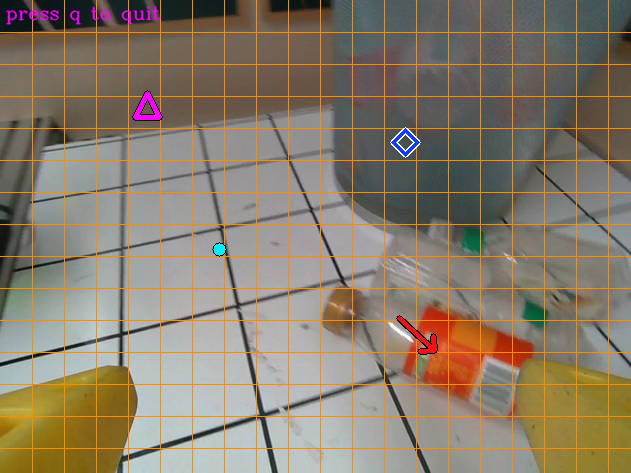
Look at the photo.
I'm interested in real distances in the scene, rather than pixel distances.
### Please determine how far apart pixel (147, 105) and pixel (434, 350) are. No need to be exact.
about 53 centimeters

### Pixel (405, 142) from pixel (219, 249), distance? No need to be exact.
about 21 centimeters

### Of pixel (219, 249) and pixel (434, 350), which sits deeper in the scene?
pixel (219, 249)

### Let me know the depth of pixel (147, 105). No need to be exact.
about 58 centimeters

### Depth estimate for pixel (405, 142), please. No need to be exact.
about 32 centimeters

